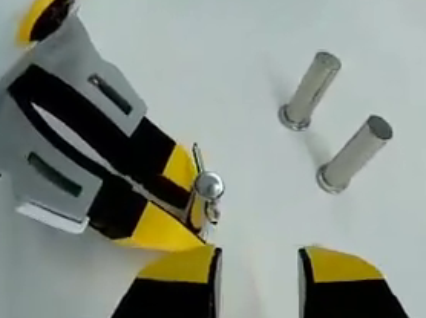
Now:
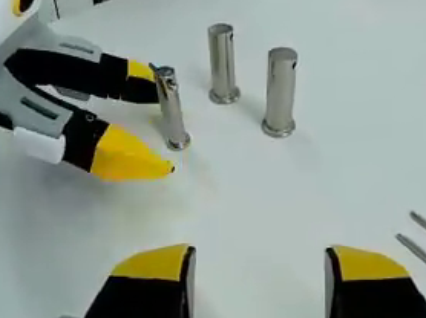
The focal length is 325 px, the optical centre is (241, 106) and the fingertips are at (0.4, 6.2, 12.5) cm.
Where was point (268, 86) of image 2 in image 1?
[347, 143]
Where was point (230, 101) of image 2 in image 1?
[297, 129]
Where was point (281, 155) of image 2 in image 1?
[323, 211]
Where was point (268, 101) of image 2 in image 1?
[339, 155]
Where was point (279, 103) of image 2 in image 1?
[349, 163]
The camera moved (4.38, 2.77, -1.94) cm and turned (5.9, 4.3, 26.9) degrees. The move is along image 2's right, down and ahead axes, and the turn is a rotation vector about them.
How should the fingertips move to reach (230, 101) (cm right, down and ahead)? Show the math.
Same point in image 1: (297, 129)
Lens distortion: small
With the camera's turn undone = (297, 129) rotated by (-5.9, -4.3, -26.9) degrees = (285, 139)
Parallax in x = 285 − 230 = 55 px
Pixels from centre = 285 − 241 = 44 px
Depth = (focal length × move right − pixels from centre × move ahead) ÷ parallax = (325 × 4.38 − 44 × (-1.94)) ÷ 55 = (1423.5 − (-85.36)) ÷ 55 = 1508.86 ÷ 55 = 27.4 cm
Right of the camera = (x − centre x) × depth ÷ focal length = (230 − 241) × 27.4 ÷ 325 = -0.9 cm
Down from the camera = (y − centre y) × depth ÷ focal length = (101 − 106) × 27.4 ÷ 325 = -0.4 cm
From the fingertips = (right, down, depth) − fingertips = (-0.9, -0.4, 27.4) − (0.4, 6.2, 12.5) = (-1.3, -6.6, 14.9) cm
Would closing now pinch that exact spot? no
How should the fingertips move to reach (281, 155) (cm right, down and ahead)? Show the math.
Same point in image 1: (323, 211)
Lens distortion: too large to triangulate
Estimated depth ≈ 22.8 cm
Right of the camera = (x − centre x) × depth ÷ focal length = (281 − 241) × 22.8 ÷ 325 = 2.8 cm
Down from the camera = (y − centre y) × depth ÷ focal length = (155 − 106) × 22.8 ÷ 325 = 3.4 cm
From the fingertips = (right, down, depth) − fingertips = (2.8, 3.4, 22.8) − (0.4, 6.2, 12.5) = (2.4, -2.8, 10.3) cm
Would closing now pinch that exact spot? no
